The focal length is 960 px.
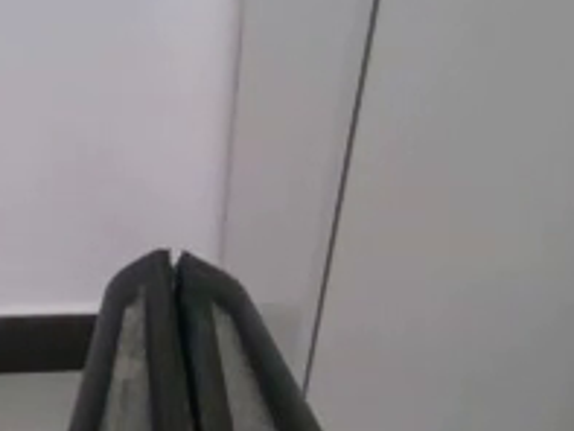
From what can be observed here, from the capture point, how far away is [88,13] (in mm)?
603

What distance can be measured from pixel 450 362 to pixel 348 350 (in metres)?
0.06

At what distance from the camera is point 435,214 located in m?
0.47

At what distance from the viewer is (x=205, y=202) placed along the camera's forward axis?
0.70m

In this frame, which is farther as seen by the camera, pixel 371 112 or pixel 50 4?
pixel 50 4

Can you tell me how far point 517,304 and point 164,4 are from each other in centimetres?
28.0

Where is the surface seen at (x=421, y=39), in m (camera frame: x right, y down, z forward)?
(0.051, -0.071, 0.418)

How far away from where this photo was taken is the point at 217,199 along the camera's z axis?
698 mm

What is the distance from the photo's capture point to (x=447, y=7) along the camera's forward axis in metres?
0.41

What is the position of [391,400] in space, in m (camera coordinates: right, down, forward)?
(0.056, 0.104, 0.546)

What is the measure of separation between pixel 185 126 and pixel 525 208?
259 millimetres

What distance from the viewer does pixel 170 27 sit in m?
0.62

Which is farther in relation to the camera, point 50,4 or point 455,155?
point 50,4

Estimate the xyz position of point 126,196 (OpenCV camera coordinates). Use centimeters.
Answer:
(-11.6, -1.4, 67.8)

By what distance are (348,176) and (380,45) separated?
0.06 metres

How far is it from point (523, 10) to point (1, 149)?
1.175 ft

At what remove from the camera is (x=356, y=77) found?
0.42m

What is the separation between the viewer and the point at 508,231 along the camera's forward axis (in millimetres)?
491

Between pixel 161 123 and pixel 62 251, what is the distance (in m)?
0.12

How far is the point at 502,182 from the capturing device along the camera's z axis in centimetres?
47.3

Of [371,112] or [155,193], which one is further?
[155,193]
